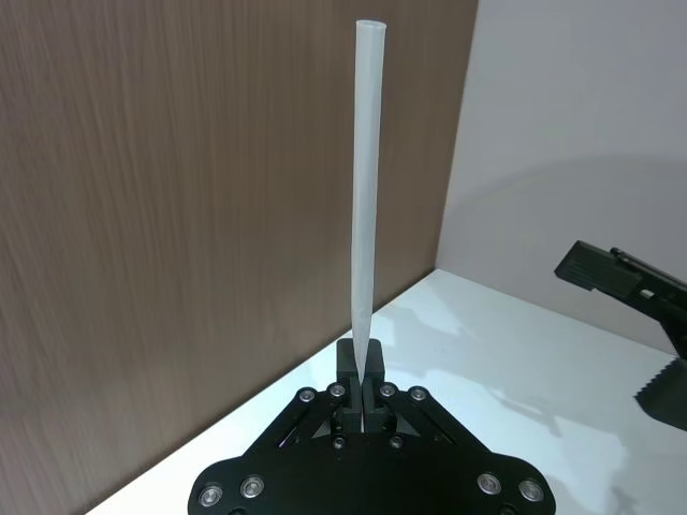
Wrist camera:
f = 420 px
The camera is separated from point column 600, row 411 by 44.9cm.
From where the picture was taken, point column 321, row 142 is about 40.0cm away.
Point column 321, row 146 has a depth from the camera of 40.2cm.
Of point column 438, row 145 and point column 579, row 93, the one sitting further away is point column 438, row 145.
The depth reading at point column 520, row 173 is 57.9cm.
